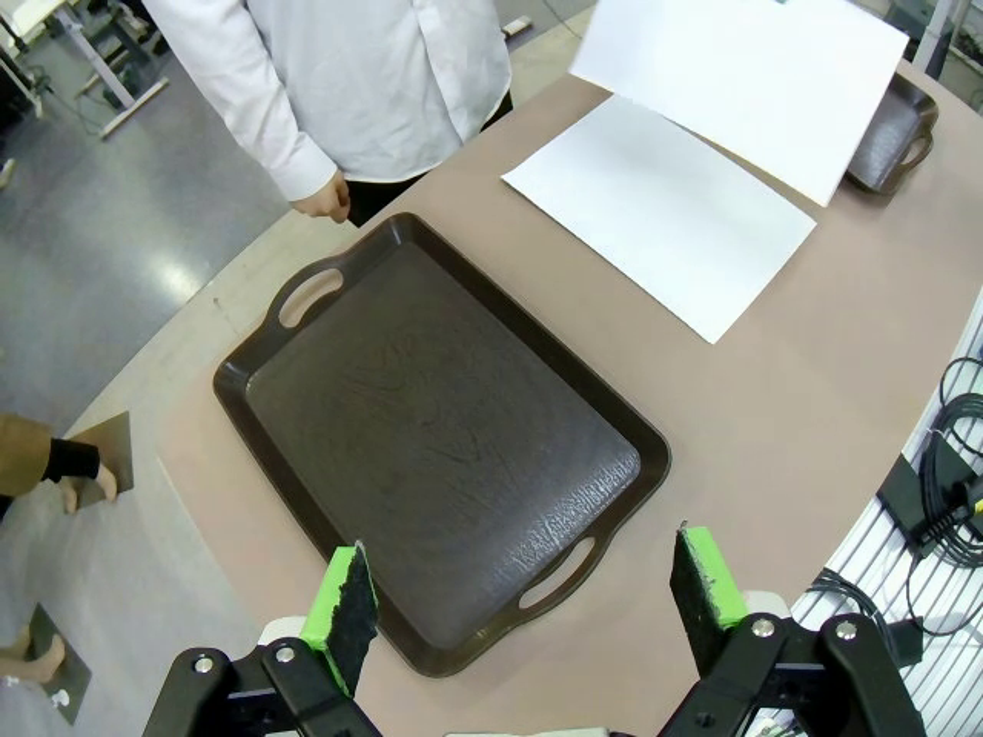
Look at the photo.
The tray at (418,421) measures 291 mm across.
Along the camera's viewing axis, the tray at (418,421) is 521 mm out.
